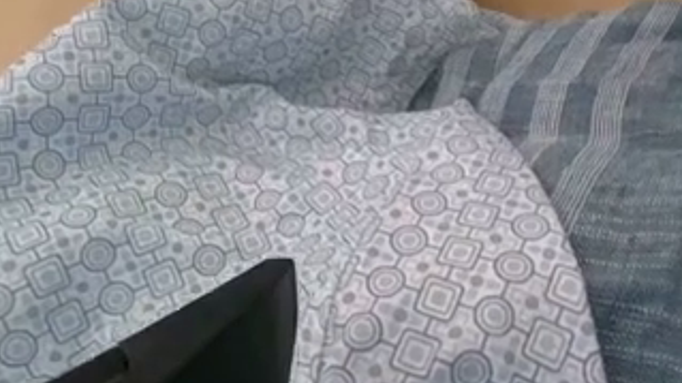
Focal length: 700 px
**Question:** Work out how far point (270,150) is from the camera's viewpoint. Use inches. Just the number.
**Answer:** 7.4

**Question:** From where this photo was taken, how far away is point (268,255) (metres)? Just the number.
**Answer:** 0.161

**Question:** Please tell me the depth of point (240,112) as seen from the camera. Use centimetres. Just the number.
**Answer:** 19.6

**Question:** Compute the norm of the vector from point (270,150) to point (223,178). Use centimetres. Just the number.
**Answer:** 1.5

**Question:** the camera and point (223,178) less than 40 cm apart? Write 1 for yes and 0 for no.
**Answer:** 1

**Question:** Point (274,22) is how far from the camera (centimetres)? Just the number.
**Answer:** 19.9

